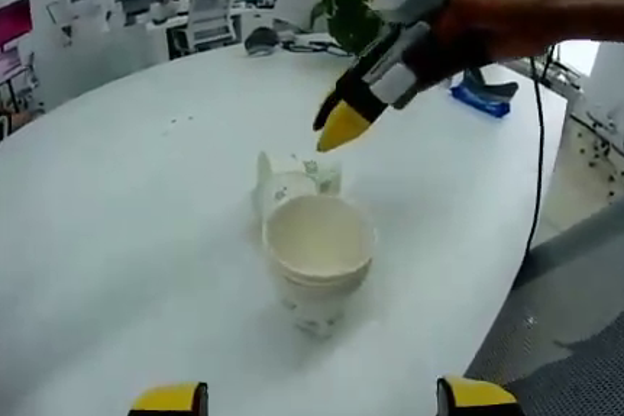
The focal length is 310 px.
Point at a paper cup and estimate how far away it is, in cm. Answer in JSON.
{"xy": [317, 235], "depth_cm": 21.6}
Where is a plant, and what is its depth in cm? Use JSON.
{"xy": [356, 25], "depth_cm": 66.8}
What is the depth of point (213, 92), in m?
0.628
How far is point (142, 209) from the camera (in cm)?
35.0
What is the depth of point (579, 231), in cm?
28.7
